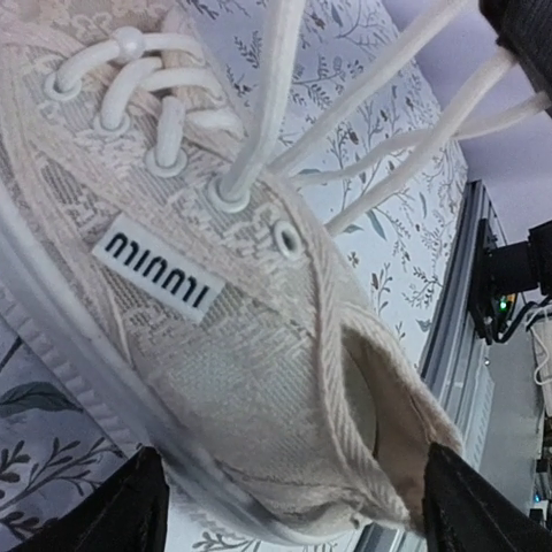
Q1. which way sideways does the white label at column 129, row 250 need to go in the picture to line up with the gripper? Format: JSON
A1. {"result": "right"}

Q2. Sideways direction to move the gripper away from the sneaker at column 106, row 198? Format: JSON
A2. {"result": "right"}

